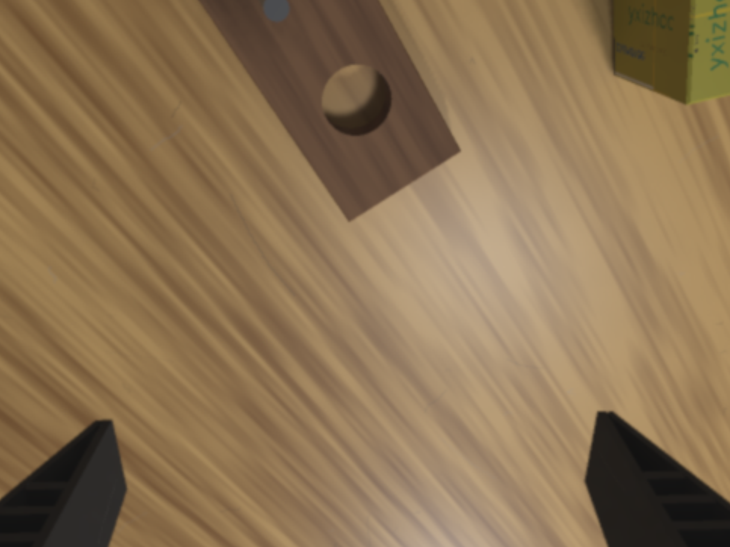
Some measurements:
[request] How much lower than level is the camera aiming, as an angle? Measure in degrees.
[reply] 62°
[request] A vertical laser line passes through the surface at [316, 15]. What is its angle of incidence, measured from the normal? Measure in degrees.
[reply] 0°
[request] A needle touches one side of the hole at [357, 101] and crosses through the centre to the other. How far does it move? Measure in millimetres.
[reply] 22 mm
